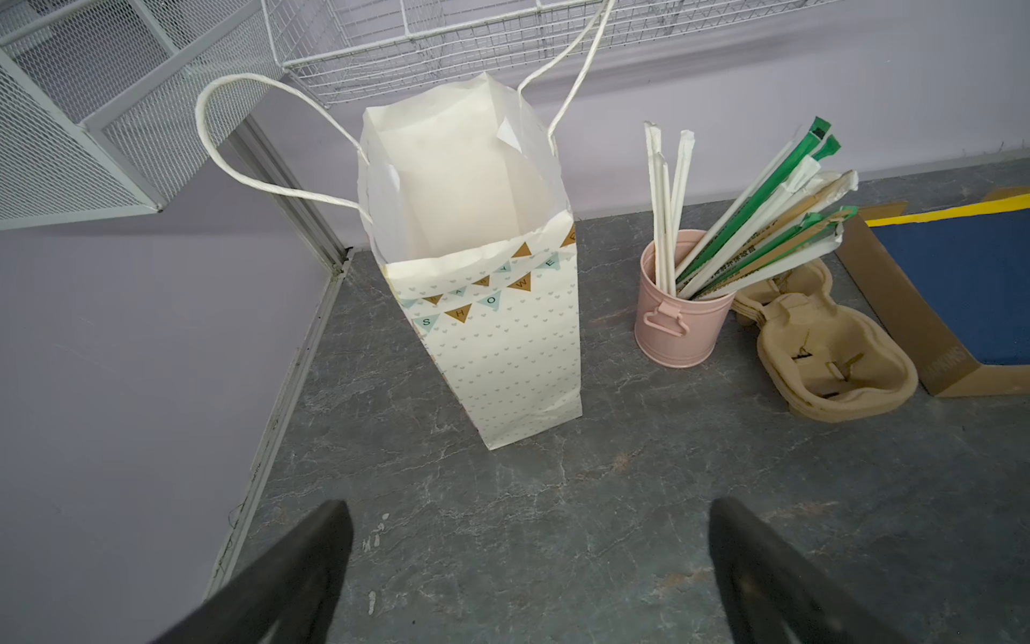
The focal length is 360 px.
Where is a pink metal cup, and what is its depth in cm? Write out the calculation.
Position in the image: (677, 325)
Edge pixels: (639, 292), (716, 341)
Size in pixels = √((716 − 639)² + (341 − 292)²) = 91 px
Actual size ≈ 9.7 cm
Distance from the camera = focal length × actual size ÷ size in pixels = 360 × 9.7 ÷ 91 = 38.4 cm
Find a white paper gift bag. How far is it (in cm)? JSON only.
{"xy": [463, 202], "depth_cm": 41.0}
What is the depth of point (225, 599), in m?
0.063
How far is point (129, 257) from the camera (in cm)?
38.2
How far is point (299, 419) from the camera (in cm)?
47.4
